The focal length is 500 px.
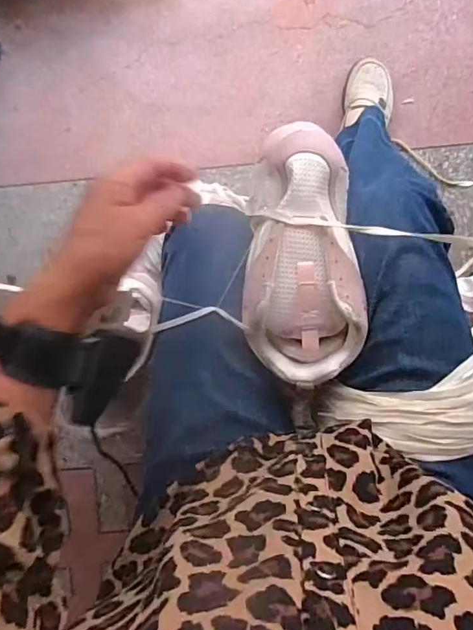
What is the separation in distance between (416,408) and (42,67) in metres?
0.945

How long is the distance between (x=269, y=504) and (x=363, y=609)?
0.393 ft

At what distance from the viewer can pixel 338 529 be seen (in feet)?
1.057

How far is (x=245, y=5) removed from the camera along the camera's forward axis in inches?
36.98

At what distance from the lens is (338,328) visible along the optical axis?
473 mm

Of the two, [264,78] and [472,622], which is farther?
[264,78]

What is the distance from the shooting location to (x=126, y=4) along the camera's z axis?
0.994 meters

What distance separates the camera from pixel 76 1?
1012mm

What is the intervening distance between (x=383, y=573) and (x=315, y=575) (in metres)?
0.035

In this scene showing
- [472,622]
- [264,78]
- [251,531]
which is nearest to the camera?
[472,622]

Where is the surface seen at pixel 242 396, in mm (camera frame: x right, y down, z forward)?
(7, 79, 494)

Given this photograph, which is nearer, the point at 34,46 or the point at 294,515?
the point at 294,515

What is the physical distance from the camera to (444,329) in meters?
0.462

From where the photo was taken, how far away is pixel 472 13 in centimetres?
89.4

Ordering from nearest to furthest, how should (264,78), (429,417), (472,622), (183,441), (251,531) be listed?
(472,622) → (251,531) → (429,417) → (183,441) → (264,78)

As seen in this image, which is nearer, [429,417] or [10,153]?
[429,417]

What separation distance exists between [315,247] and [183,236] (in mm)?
143

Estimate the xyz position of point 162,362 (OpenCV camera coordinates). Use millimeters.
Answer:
(-71, 47, 507)

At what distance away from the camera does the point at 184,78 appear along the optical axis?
945mm

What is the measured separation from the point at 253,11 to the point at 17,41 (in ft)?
1.517

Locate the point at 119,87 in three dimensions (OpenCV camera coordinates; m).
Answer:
(-0.217, -0.433, 0.964)

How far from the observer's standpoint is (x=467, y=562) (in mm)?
262

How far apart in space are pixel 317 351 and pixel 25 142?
0.775 m
